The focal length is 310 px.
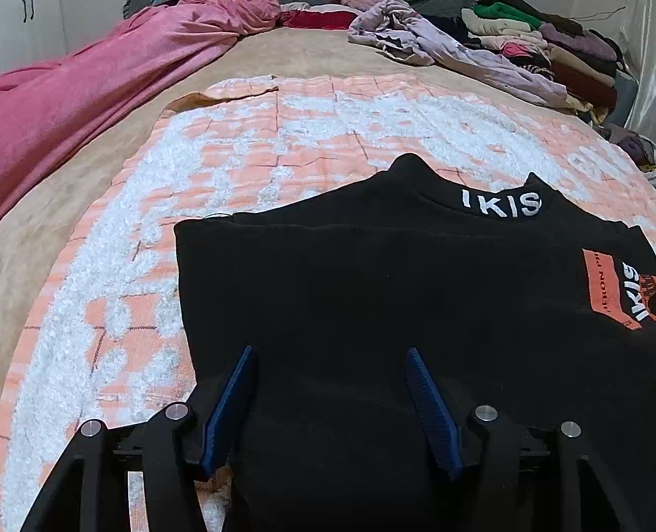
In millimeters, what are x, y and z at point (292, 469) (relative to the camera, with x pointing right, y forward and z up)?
(-12, 88, -69)

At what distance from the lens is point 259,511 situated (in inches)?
3.15

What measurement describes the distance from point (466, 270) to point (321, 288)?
0.241 feet

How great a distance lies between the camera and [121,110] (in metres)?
0.371

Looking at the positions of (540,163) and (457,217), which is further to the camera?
(540,163)

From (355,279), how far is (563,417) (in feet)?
0.405

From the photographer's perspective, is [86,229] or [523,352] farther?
[86,229]

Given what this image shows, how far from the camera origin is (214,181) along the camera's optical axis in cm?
22.2

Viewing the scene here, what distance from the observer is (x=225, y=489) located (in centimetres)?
9.1

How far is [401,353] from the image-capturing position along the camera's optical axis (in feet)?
0.400

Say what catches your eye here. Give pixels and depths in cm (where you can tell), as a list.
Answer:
- pink quilt [55, 110]
- peach-and-white blanket [282, 134]: 28.2 cm
- cuff [654, 290]
- black sweater [383, 296]: 13.3 cm

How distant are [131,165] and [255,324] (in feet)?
0.778

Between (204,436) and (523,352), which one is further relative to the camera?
(523,352)

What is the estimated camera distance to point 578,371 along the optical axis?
0.370ft

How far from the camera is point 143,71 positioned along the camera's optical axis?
392 mm

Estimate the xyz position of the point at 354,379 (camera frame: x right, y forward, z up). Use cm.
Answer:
(1.0, 11.4, -4.4)

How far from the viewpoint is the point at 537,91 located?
56.5 centimetres

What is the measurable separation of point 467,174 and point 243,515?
286 mm
